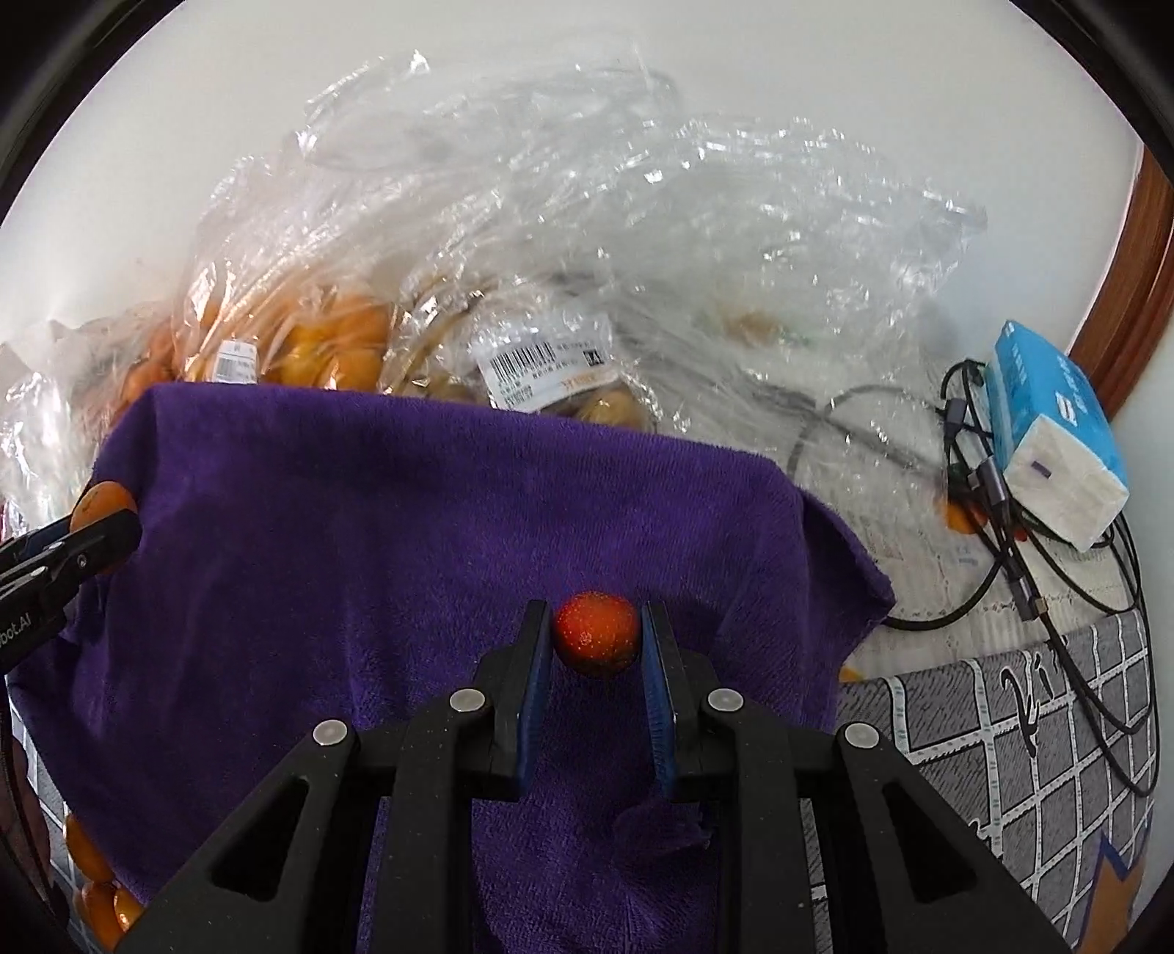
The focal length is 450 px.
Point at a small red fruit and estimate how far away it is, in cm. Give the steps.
Pixel: (596, 627)
Edges: (596, 592), (596, 676)
Size in pixels = 676 − 592 = 84 px
Actual size ≈ 2.2 cm
Depth = focal length × actual size ÷ size in pixels = 450 × 2.2 ÷ 84 = 11.8 cm
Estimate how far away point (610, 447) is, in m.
0.137
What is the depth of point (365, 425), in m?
0.148
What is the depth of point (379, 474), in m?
0.155
